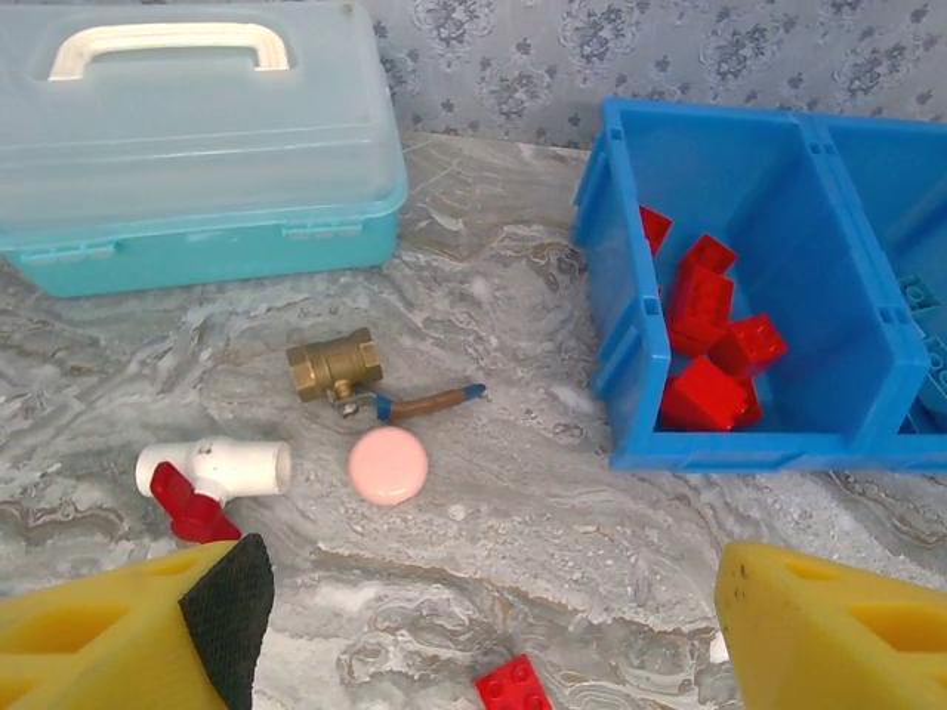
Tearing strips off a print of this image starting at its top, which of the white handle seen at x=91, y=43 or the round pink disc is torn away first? The white handle.
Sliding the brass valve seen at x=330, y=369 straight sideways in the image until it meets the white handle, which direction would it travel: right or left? Left.
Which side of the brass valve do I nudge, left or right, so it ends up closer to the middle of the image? Left.
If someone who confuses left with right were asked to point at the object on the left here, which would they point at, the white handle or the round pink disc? The round pink disc.
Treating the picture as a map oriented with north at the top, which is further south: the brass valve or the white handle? The brass valve.
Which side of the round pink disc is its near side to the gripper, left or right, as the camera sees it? Right.
